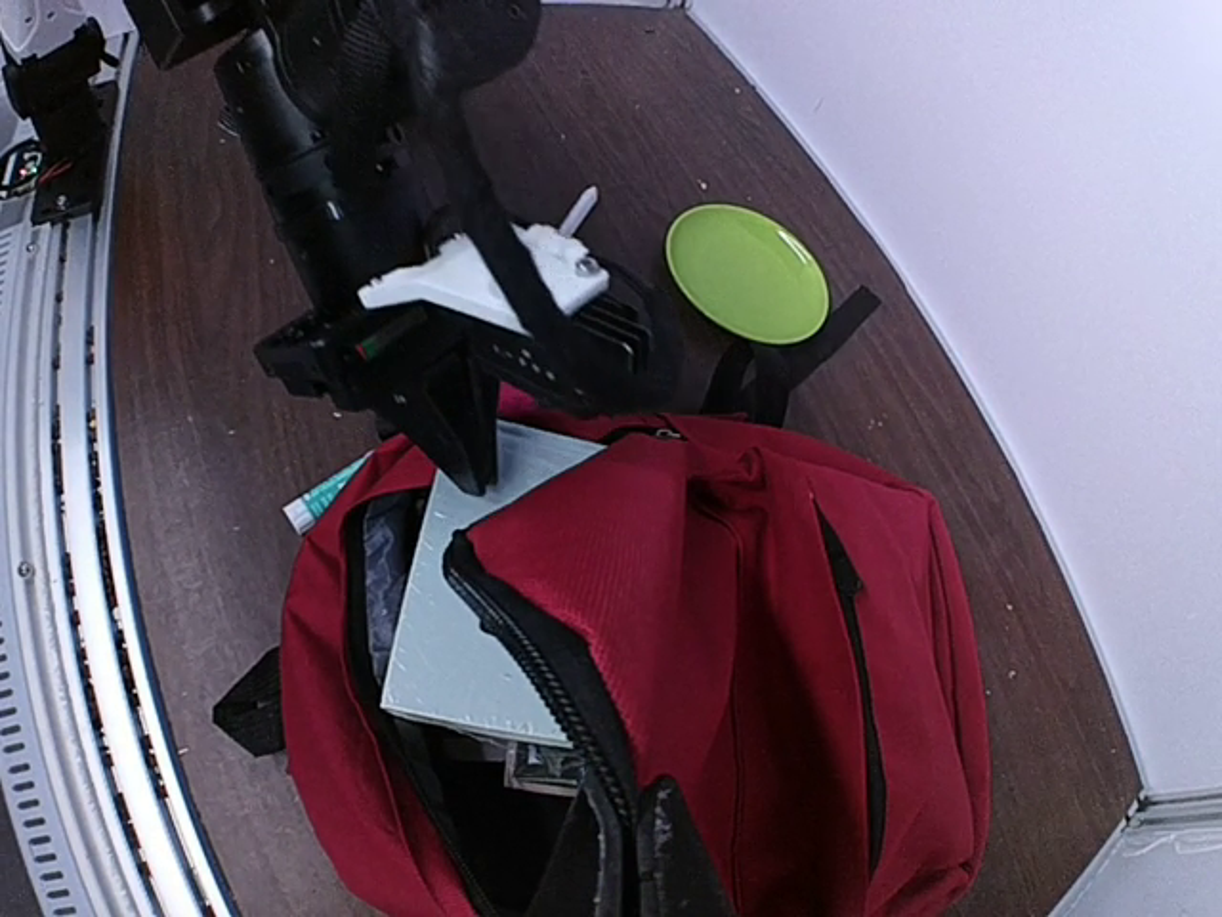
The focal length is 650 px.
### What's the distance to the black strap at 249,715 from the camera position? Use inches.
11.3 inches.

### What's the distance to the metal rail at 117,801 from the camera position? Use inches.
9.9 inches.

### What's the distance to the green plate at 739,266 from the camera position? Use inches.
21.2 inches.

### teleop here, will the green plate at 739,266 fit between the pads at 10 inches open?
Yes.

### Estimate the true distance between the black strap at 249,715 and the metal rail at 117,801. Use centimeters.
11.0 centimeters.

